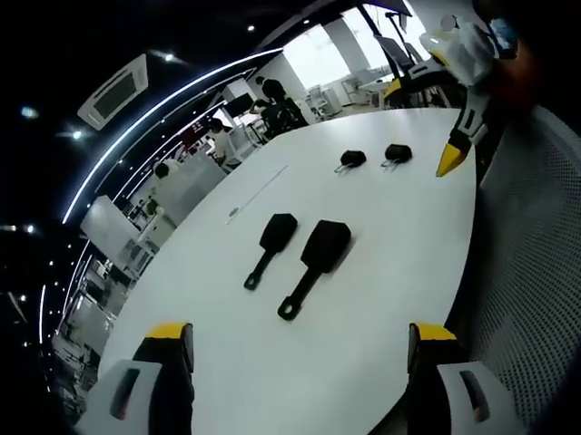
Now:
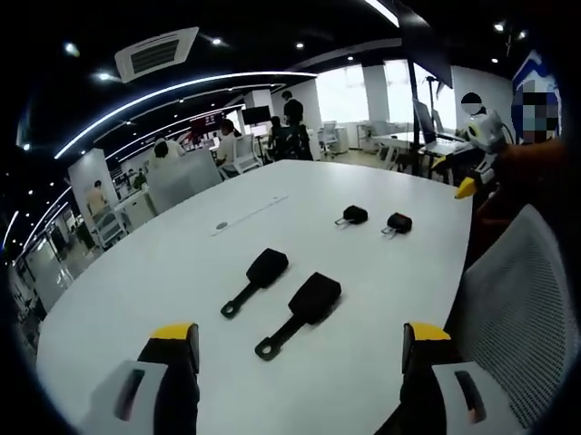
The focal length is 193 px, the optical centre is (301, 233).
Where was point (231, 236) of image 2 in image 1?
[244, 217]
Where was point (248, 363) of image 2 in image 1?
[273, 326]
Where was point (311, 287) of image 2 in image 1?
[318, 236]
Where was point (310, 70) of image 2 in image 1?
[274, 46]
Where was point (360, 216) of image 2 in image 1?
[358, 158]
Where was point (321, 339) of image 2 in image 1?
[339, 284]
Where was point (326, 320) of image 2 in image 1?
[342, 264]
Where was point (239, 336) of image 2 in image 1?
[263, 303]
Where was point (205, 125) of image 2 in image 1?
[195, 133]
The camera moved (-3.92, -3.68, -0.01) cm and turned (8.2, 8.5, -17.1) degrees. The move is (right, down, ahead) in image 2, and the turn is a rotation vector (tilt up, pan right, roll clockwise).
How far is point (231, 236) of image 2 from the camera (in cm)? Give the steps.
In image 1: (244, 217)
Lens distortion: small
Without the rotation = (244, 217) rotated by (-8.2, -8.5, 17.1) degrees = (216, 223)
Disparity in x = 216 − 231 = -15 px
Pixels from centre = 216 − 301 = -85 px
Depth = (focal length × move right − pixels from centre × move ahead) / disparity = (193 × (-3.92) − (-85) × (-0.01)) / (-15) = (-756.56 − 0.85) / (-15) = -757.41 / (-15) = 50.5 cm
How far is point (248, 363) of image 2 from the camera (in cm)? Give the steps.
In image 1: (273, 326)
Lens distortion: too large to triangulate
Depth ≈ 21.2 cm
